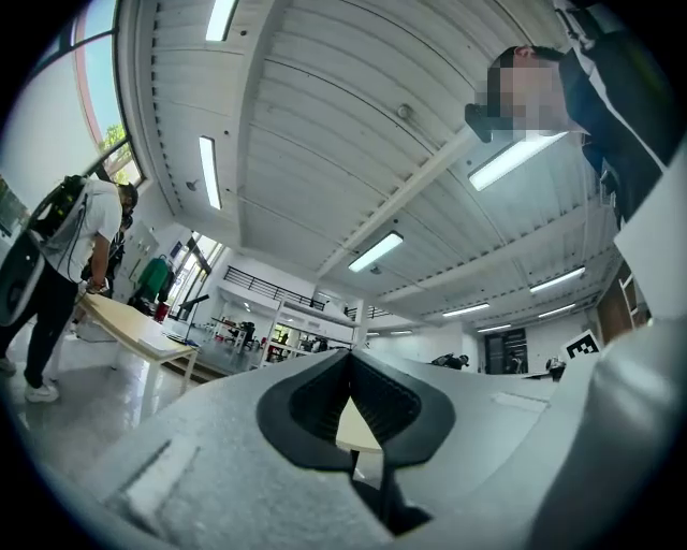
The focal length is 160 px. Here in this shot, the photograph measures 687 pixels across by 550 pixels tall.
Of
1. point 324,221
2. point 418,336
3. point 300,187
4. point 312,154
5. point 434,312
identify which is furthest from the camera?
point 418,336

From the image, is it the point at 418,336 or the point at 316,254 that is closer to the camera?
the point at 316,254

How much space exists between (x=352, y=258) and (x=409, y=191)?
5.869ft

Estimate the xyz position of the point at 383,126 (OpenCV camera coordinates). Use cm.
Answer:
(34.8, -131.1, 115.5)

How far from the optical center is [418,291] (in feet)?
11.16

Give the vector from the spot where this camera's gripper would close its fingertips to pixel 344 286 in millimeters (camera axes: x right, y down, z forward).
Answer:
(-38, 341, 4046)

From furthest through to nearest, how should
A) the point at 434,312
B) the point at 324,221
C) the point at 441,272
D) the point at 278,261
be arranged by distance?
the point at 434,312 → the point at 278,261 → the point at 441,272 → the point at 324,221

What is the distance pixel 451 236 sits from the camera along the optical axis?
6.970 feet

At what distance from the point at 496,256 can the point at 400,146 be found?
2.25 metres

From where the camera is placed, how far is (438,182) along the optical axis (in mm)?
1503

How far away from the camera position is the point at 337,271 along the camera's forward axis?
3.72m

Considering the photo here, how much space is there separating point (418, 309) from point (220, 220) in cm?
579.4

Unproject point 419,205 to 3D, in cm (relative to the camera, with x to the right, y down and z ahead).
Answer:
(91.7, -81.2, 183.1)

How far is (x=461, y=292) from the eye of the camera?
3.39m

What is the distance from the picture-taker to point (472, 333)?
15.898 ft

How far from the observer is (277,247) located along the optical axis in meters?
3.36

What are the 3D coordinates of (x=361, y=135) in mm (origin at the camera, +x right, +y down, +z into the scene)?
(152, -1286, 1274)

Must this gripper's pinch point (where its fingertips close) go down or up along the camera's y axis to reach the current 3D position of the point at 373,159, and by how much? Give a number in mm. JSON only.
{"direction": "up", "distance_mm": 1203}

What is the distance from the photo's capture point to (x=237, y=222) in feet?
8.12

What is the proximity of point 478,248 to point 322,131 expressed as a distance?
2707 mm

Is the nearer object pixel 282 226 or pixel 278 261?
pixel 282 226

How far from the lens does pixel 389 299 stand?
410.6cm

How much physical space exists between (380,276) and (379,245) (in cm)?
154.1

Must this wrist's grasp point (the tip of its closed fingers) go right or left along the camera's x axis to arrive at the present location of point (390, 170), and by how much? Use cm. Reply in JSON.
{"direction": "right", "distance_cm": 47.0}

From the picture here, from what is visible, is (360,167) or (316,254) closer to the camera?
(360,167)

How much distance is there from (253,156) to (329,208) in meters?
1.20

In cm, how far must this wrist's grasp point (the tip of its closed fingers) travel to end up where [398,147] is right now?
179.4
